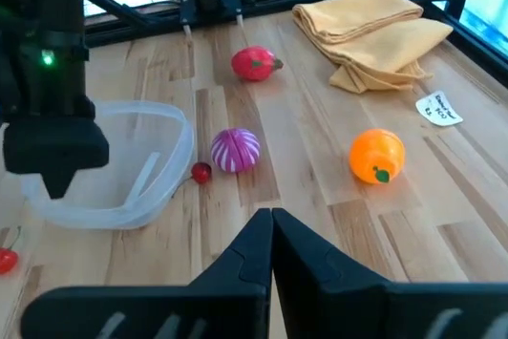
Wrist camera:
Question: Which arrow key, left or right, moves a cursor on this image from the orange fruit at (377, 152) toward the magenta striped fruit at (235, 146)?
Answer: left

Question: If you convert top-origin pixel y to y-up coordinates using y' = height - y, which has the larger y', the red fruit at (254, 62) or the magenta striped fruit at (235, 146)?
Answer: the red fruit

